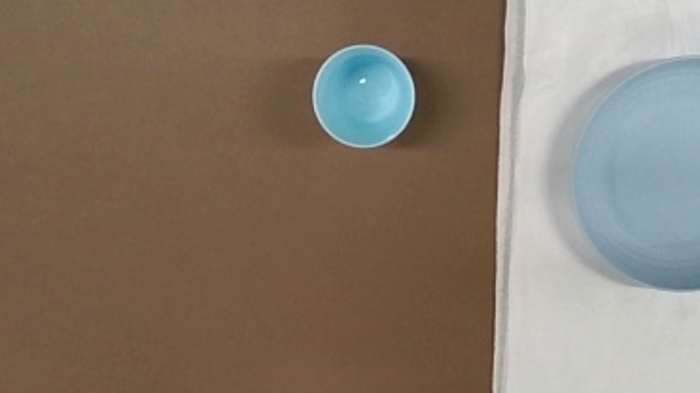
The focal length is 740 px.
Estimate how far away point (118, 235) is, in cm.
65.8
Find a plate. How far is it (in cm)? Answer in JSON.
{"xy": [691, 170], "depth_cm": 62.2}
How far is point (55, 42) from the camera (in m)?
0.631
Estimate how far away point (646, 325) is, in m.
0.651
